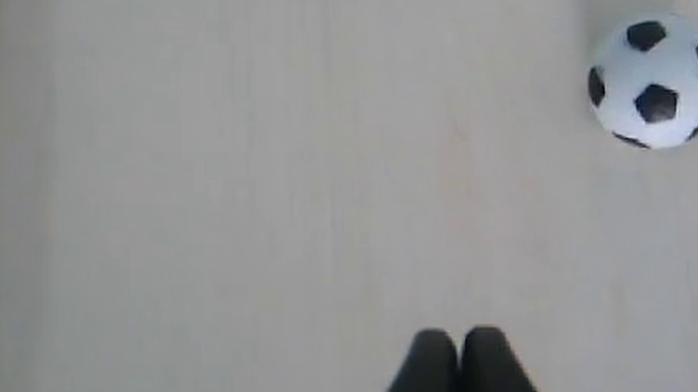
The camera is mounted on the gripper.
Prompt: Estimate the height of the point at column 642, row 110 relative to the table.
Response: Its height is 3 cm.

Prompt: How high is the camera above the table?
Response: The camera is at 22 cm.

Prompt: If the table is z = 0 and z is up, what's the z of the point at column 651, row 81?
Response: Its height is 3 cm.

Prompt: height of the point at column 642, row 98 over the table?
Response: Its height is 3 cm.

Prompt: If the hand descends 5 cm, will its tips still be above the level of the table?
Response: Yes

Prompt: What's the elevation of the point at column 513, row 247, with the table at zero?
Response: It's 0 cm up.

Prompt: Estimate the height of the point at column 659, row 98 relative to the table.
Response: It's 3 cm up.

